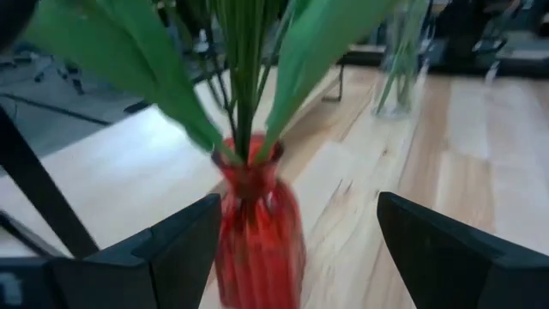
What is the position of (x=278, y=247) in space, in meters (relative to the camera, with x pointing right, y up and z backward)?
(0.001, -0.050, -0.154)

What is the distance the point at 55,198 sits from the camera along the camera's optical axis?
0.122 m

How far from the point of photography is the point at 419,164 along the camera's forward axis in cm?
29.8

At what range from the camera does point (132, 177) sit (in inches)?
9.44

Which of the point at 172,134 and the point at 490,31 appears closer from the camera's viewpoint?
the point at 172,134

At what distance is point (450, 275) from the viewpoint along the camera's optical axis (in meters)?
0.069

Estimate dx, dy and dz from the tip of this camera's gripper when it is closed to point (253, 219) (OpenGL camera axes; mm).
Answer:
(-22, -14, -38)

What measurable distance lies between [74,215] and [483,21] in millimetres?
612

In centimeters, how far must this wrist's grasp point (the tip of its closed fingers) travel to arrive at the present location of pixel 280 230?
5.0

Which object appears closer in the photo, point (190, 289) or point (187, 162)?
point (190, 289)

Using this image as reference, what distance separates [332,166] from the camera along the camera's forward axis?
12.18 inches

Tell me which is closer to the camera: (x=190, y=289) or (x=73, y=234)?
(x=190, y=289)

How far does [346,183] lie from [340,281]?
110 mm

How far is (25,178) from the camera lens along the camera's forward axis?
4.47 inches

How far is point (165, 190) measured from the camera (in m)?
0.221

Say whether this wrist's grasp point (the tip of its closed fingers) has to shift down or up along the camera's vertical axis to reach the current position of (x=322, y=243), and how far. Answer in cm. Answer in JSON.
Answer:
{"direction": "down", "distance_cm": 5.0}

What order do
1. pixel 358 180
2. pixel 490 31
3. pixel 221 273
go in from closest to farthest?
pixel 221 273 → pixel 358 180 → pixel 490 31

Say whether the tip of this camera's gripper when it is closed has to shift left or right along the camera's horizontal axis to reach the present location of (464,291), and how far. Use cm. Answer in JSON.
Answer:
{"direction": "right", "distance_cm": 3.4}

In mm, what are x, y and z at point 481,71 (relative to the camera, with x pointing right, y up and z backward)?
(368, 153, -492)

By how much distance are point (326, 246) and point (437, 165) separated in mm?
164

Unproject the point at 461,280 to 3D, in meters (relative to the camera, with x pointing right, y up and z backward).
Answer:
(0.044, -0.029, -0.065)

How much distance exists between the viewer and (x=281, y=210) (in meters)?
0.156

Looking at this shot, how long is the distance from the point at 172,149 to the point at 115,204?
0.081 meters

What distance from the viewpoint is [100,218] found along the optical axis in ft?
0.651

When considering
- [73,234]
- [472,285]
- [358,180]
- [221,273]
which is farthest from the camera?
[358,180]

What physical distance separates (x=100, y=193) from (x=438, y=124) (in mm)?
392

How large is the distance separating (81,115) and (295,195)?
2.965m
